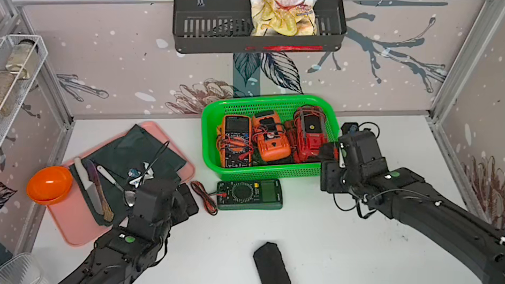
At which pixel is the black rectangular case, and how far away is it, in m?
(276, 282), 0.870 m
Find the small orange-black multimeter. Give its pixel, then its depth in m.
(234, 133), 1.059 m
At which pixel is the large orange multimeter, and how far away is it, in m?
(272, 142), 1.045 m
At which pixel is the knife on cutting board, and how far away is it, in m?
(88, 172), 1.085 m
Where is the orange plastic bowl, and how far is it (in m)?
(50, 184), 1.031 m
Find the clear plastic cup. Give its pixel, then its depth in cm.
(14, 277), 93.5 cm
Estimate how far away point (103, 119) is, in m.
1.246
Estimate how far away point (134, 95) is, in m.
1.227
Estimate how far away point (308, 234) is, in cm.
97.7
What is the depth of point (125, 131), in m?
1.191
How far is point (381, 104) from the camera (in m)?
1.254
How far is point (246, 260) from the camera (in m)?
0.927
